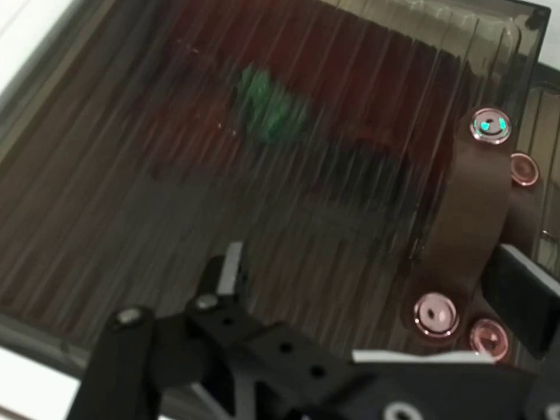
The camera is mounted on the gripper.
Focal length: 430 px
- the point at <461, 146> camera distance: 6.6 in
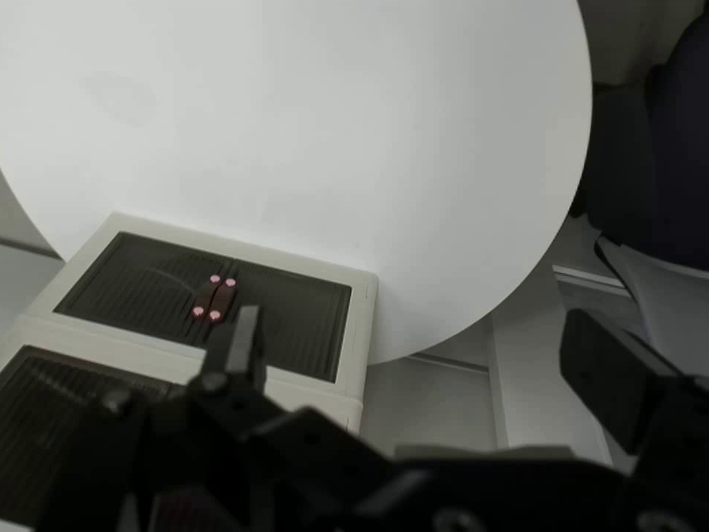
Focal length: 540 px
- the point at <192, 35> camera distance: 28.3 in
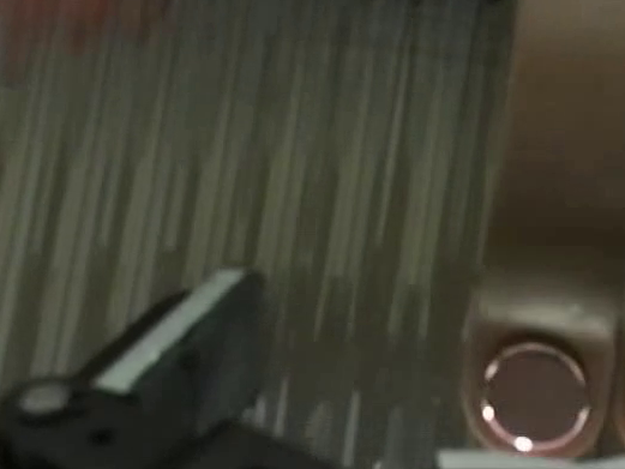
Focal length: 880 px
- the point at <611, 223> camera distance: 5.3 in
